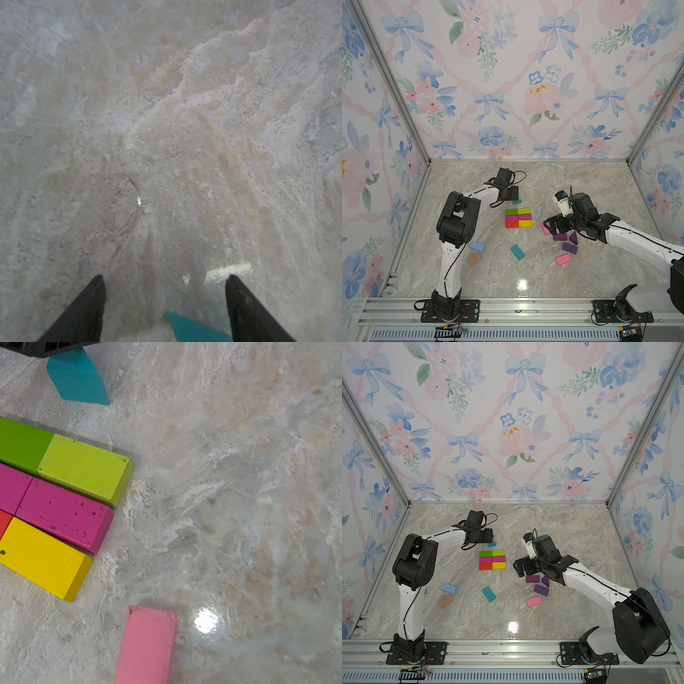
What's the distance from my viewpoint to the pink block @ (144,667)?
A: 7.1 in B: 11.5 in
A

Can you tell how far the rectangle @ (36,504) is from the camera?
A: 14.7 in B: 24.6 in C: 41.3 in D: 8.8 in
D

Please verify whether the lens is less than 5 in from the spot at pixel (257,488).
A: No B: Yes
A

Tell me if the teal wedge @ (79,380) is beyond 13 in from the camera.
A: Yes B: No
B

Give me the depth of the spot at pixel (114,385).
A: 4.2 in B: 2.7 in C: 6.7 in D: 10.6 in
D

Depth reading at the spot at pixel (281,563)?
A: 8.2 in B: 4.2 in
A

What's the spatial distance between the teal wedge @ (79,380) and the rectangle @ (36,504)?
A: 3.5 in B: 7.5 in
A

